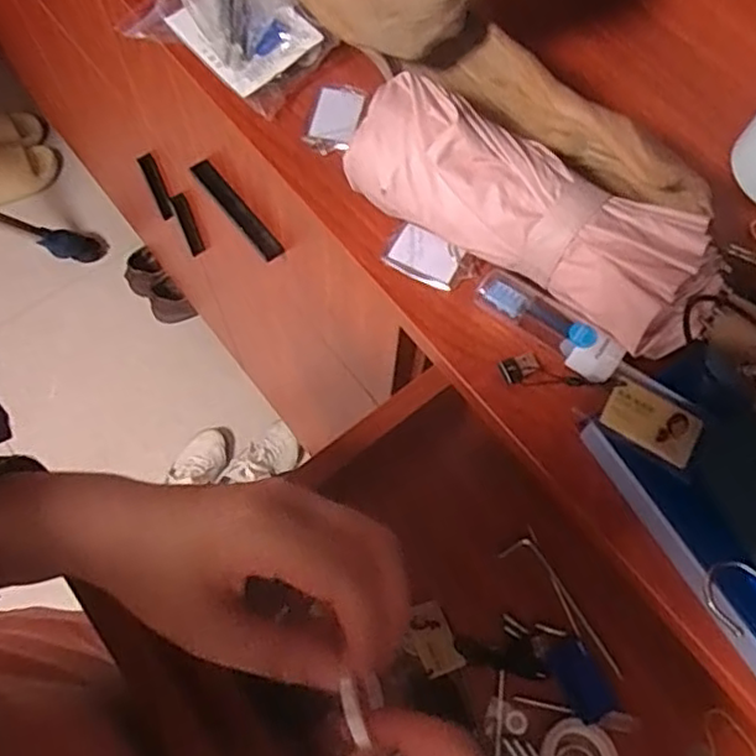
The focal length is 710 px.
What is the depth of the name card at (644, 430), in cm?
37.8
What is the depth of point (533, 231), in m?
0.376
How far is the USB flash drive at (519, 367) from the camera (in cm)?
41.7
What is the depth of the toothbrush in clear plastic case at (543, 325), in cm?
41.8
